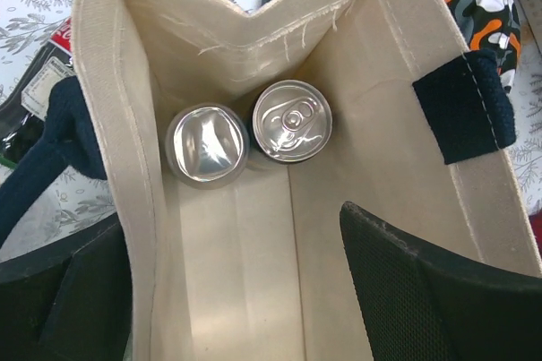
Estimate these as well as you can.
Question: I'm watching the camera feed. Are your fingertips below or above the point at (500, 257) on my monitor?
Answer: Above

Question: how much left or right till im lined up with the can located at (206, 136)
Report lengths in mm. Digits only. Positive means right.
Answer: -25

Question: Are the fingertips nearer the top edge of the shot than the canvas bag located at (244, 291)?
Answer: Yes

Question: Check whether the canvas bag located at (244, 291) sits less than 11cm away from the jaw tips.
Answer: No

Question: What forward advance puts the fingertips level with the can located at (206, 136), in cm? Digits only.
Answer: 7

